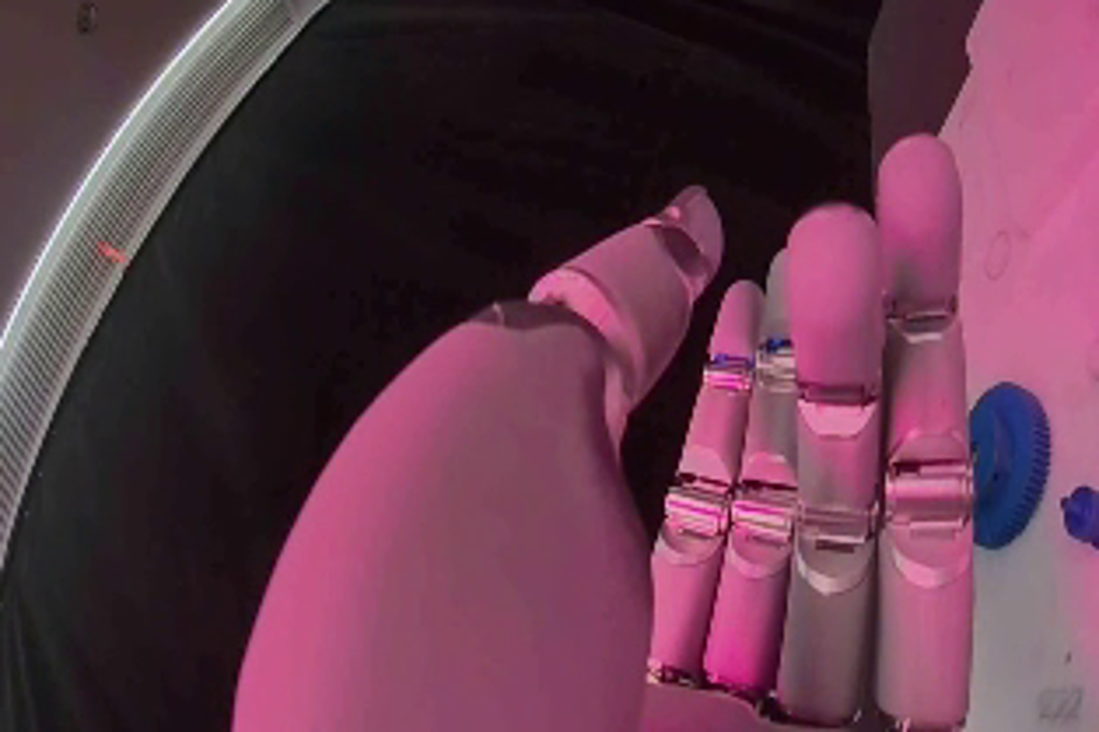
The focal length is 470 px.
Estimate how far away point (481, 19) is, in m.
1.032
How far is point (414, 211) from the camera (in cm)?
83.5
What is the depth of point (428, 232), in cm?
81.6
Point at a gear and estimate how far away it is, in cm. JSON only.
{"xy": [1009, 460], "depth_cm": 15.4}
